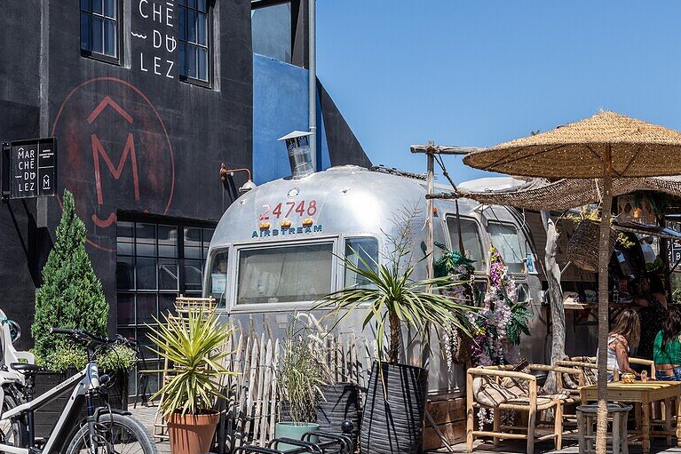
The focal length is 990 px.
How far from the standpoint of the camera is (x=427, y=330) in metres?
9.70

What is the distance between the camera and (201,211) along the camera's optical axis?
1512 centimetres

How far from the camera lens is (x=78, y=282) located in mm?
12311

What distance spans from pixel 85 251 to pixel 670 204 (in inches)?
284

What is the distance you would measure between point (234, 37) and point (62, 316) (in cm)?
600

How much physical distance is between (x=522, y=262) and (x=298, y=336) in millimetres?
3492

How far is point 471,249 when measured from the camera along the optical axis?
36.5 feet

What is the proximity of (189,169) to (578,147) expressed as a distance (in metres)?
8.63

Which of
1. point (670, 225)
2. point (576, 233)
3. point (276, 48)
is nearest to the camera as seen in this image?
point (576, 233)

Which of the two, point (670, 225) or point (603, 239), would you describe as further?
point (670, 225)

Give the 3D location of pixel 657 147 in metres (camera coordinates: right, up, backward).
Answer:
(2.24, 0.57, -7.02)

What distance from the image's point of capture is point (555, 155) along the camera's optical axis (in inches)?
302

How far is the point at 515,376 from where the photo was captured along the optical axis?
9.39 meters

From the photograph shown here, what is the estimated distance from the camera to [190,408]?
889 centimetres

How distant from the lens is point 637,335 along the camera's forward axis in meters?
10.3

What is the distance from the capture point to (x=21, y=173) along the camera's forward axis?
12.1 m

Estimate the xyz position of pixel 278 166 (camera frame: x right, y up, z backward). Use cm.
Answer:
(-106, 103, -1685)

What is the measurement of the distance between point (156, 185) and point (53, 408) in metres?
7.07

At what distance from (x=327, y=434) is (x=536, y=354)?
3680 millimetres

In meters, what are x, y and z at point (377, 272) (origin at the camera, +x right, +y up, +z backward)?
(0.36, -0.44, -9.65)

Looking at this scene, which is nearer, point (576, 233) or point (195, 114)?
point (576, 233)

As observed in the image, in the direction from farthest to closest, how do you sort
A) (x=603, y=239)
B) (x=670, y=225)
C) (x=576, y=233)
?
(x=670, y=225) > (x=576, y=233) > (x=603, y=239)

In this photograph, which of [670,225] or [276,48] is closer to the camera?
[670,225]
